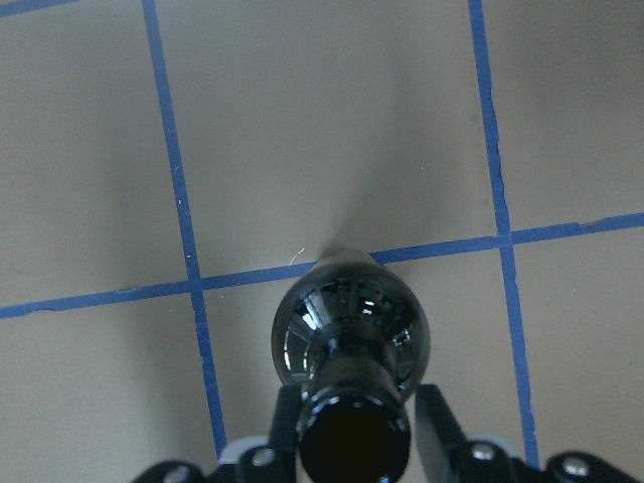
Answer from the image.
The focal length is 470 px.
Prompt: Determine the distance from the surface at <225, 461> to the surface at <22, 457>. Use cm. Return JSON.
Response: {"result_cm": 38.7}

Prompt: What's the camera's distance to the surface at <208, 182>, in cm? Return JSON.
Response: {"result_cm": 36.4}

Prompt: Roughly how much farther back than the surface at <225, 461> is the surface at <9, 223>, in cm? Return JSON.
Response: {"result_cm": 26.7}

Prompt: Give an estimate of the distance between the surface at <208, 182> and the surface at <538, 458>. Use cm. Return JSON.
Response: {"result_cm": 33.2}

